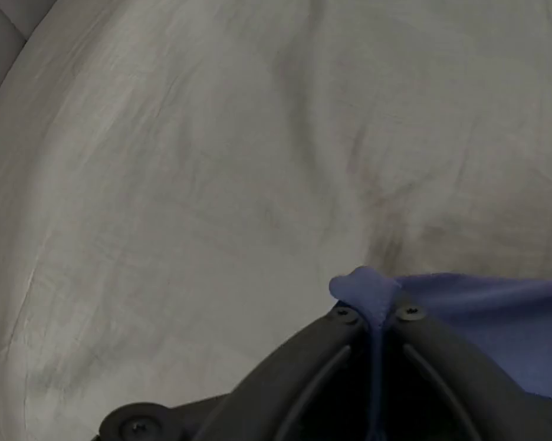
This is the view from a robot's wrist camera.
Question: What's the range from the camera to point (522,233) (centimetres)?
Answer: Around 11.3 cm

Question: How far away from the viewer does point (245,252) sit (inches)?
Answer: Around 6.0 in

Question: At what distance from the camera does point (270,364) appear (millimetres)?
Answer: Around 79 mm

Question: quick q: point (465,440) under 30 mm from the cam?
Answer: Nope

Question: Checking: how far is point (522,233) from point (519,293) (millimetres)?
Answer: Around 26 mm

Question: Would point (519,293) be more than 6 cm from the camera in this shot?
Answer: Yep

